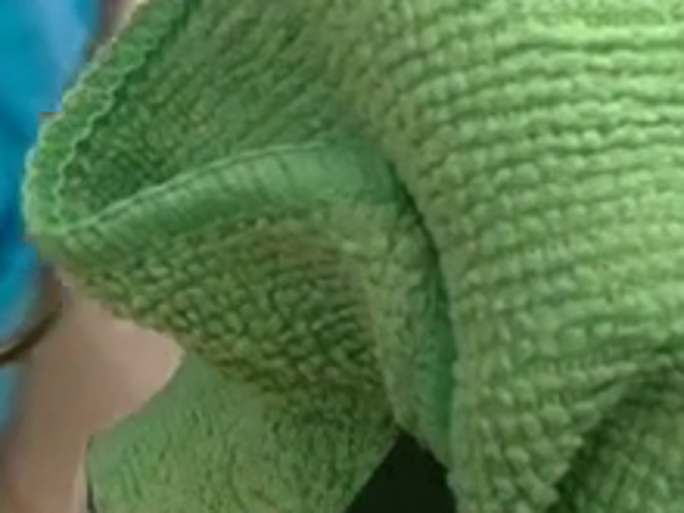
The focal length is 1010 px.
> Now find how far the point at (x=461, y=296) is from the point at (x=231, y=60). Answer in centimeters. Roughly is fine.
3 centimeters.
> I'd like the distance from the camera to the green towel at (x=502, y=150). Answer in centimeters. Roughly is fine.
8 centimeters.
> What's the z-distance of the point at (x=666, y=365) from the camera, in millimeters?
74 millimeters.
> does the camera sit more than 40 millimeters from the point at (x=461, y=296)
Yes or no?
Yes.
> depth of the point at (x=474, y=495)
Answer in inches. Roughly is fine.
3 inches.
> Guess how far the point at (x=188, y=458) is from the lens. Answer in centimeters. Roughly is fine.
13 centimeters.
